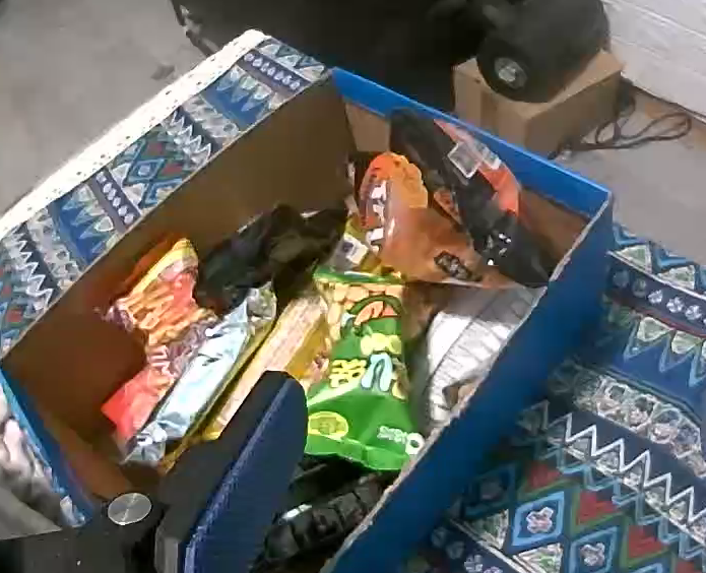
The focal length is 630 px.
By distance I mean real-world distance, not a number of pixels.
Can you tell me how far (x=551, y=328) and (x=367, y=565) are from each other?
0.507 ft

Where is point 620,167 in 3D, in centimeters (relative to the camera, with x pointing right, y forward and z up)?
(42.3, 92.4, 19.0)

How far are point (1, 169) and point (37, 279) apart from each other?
1.062 m

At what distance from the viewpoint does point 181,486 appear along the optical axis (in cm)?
8.8

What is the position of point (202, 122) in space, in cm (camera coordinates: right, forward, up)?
(-15.5, 60.1, 15.8)

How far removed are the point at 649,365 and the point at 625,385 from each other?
0.021m

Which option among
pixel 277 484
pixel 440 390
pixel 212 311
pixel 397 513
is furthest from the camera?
pixel 212 311

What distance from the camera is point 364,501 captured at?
31.6 centimetres

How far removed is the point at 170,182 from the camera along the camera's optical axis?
570mm

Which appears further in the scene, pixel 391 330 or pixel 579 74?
pixel 579 74

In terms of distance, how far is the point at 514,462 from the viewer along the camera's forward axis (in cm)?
34.5

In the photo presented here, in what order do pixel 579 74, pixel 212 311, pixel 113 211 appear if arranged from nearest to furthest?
pixel 212 311 → pixel 113 211 → pixel 579 74

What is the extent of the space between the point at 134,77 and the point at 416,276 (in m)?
1.325

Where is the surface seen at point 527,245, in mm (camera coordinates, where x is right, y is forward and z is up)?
(83, 289, 19)

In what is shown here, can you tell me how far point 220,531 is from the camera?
0.277 feet

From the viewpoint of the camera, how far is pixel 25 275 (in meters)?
0.511

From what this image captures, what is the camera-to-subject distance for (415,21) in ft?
2.822

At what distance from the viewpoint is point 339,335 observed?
0.343 meters

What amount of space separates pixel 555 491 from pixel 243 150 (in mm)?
287

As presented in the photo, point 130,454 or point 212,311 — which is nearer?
point 130,454

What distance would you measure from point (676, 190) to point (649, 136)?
121 millimetres

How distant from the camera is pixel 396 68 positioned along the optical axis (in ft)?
2.970

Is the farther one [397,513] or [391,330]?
[391,330]
